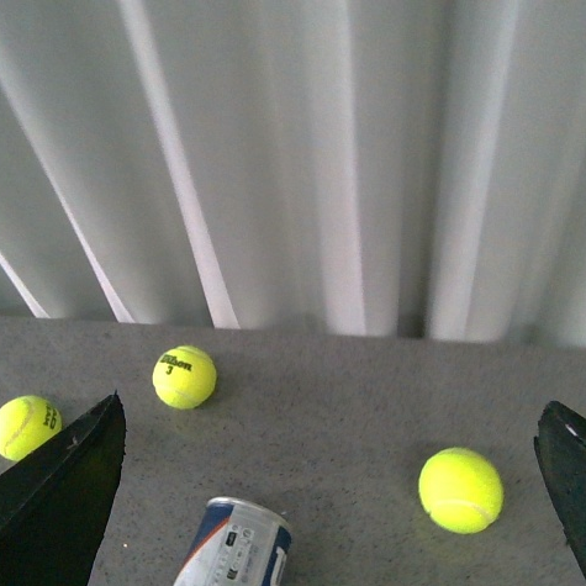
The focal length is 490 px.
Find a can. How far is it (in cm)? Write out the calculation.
Position in the image: (239, 548)
Edge pixels: (193, 542), (284, 566)
Span in pixels = √((284 − 193)² + (566 − 542)²) = 94 px
Physical span ≈ 7.1 cm
Distance from the camera = focal length × physical span ÷ span in pixels = 490 × 7.1 ÷ 94 = 37.0 cm
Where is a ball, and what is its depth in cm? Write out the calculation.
Position in the image: (462, 494)
Edge pixels: (433, 519), (489, 462)
Span in pixels = √((489 − 433)² + (519 − 462)²) = 80 px
Physical span ≈ 6.7 cm
Distance from the camera = focal length × physical span ÷ span in pixels = 490 × 6.7 ÷ 80 = 41.0 cm
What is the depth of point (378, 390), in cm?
55.2
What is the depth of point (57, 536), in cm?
7.7
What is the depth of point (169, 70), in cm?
41.0
